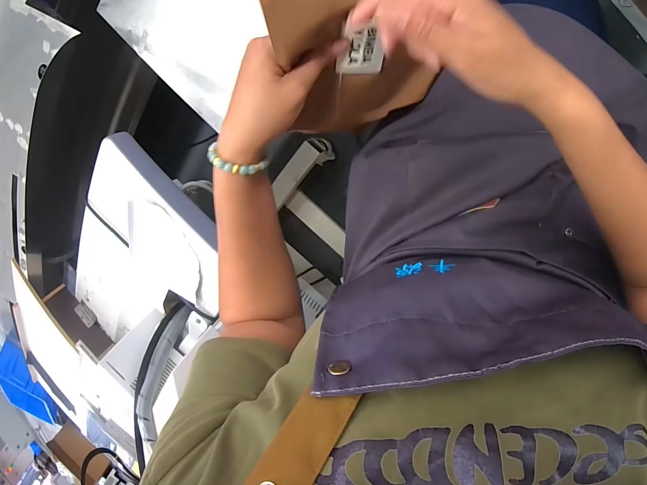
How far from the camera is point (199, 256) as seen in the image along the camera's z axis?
510 mm

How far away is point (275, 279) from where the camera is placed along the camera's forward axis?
347 millimetres

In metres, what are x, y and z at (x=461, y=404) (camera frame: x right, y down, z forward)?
(0.070, 0.087, 0.163)

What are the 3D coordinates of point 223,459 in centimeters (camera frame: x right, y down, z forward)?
(-6.2, 11.8, 16.5)

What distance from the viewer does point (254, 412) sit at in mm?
186

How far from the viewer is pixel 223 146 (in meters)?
0.271

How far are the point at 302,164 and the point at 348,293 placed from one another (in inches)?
31.96

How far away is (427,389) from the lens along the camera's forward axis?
0.546 feet

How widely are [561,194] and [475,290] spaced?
0.608ft

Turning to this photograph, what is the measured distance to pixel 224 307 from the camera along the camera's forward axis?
0.352m

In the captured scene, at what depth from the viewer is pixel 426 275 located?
210 mm

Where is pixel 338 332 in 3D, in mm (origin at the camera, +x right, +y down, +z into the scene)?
(8, 52, 199)

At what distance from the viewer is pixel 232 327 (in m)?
0.348

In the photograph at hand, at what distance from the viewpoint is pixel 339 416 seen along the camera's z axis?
0.162m

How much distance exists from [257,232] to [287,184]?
0.728 m
